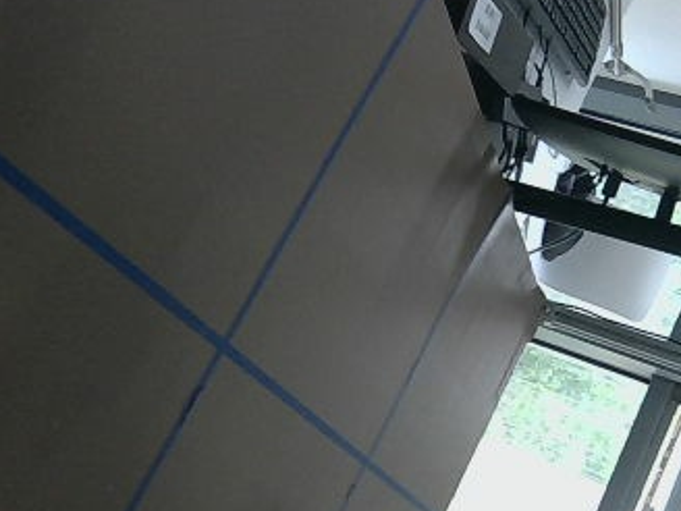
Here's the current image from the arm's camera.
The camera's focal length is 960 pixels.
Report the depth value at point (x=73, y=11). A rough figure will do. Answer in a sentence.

It's about 54 cm away.

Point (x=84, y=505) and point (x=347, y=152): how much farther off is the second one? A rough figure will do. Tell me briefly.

by 14 cm

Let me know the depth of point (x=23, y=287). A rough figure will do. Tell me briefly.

57 cm or so.

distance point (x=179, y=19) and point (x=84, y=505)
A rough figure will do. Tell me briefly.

Estimated: 33 cm.

